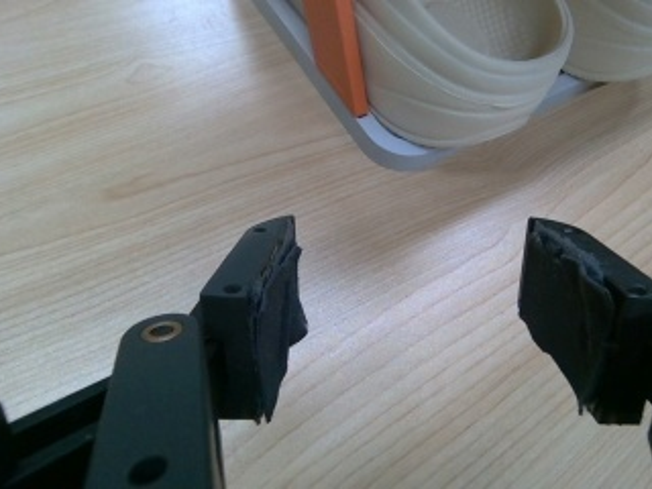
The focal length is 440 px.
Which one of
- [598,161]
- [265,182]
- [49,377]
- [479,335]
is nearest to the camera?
[49,377]

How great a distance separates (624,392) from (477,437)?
10.0 cm

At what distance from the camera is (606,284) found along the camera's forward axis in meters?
0.07

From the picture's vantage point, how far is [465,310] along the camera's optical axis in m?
0.18

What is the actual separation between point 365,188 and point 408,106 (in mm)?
41

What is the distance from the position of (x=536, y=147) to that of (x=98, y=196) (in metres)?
0.21

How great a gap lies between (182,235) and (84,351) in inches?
2.11

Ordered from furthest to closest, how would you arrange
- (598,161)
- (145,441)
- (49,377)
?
1. (598,161)
2. (49,377)
3. (145,441)

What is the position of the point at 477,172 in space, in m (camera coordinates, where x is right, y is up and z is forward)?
(0.076, 0.036, 0.214)

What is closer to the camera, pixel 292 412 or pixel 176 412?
pixel 176 412

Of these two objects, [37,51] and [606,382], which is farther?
[37,51]

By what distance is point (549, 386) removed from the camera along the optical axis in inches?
6.73

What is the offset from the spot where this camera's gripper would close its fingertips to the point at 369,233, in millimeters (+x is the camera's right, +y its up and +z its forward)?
(-1, 7, 83)

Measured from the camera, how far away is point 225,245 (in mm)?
184

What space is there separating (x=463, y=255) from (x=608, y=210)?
0.289ft

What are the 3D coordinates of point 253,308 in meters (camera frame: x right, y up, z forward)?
(-0.012, -0.011, 0.074)

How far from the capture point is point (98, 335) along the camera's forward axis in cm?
16.4

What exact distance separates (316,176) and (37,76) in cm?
13.3

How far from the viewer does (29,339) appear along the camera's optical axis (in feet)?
0.53

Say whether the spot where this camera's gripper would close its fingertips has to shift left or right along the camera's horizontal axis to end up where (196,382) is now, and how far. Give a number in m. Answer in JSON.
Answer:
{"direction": "left", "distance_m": 0.037}

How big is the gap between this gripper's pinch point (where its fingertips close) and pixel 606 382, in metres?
0.05

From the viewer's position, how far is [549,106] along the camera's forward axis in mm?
236

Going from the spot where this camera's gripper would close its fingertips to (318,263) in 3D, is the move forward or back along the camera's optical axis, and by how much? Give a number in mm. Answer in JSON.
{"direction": "forward", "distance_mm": 74}

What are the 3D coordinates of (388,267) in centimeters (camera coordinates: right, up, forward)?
(2.7, -1.0, 18.7)

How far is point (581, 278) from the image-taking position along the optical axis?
76 millimetres

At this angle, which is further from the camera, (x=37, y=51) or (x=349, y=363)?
(x=37, y=51)

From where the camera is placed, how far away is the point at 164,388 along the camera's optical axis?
0.06 meters
